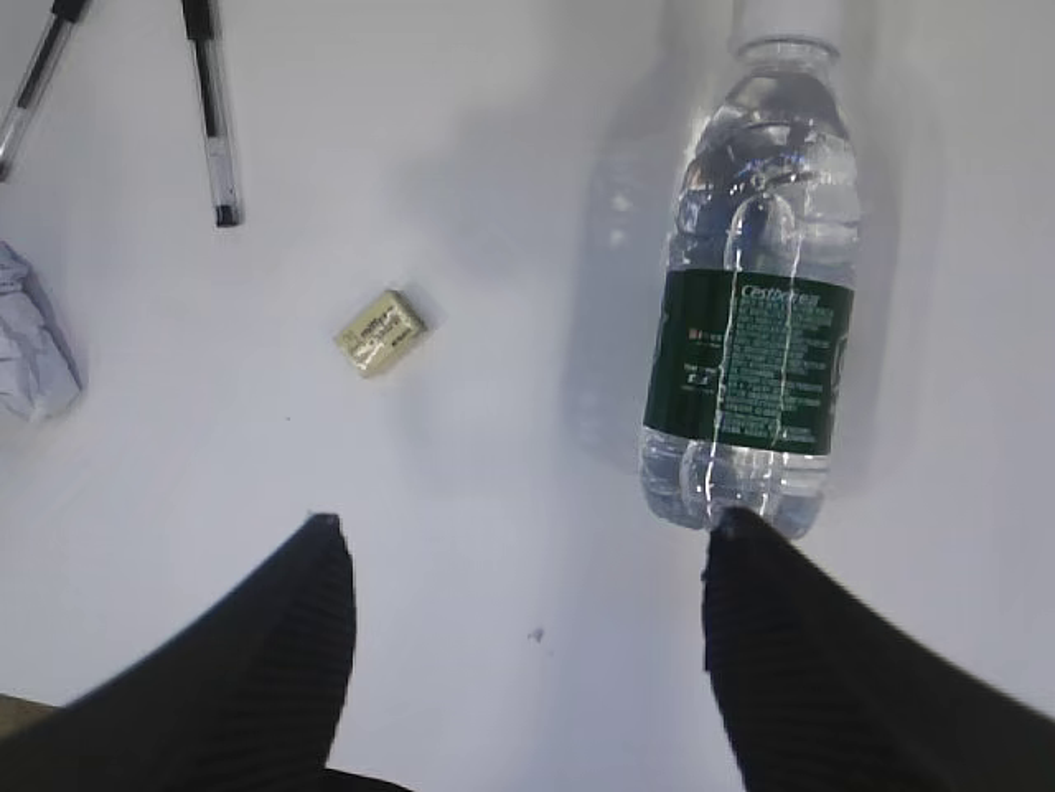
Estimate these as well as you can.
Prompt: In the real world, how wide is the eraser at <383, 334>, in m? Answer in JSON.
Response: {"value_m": 0.034}

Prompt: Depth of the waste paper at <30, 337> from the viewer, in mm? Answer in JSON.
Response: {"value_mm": 362}

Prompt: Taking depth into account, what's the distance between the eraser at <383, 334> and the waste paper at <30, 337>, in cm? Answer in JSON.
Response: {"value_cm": 16.7}

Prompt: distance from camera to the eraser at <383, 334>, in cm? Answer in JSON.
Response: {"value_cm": 32.6}

